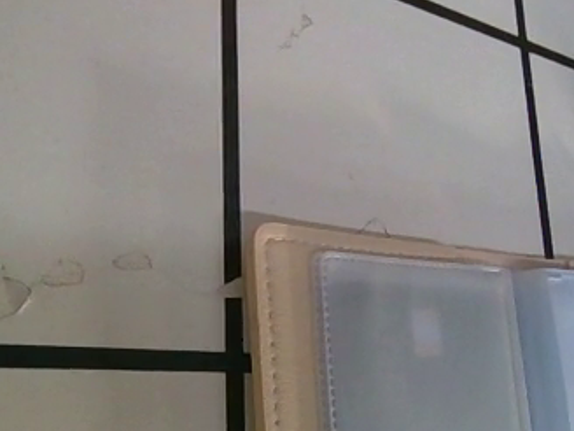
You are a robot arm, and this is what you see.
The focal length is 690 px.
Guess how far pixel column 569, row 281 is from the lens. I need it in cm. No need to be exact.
Approx. 18 cm
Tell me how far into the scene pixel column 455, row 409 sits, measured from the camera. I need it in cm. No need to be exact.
Approx. 15 cm
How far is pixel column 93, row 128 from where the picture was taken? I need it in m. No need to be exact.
Approx. 0.13 m
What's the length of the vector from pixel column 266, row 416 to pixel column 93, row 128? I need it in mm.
Approx. 64 mm
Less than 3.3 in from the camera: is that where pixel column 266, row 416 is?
No
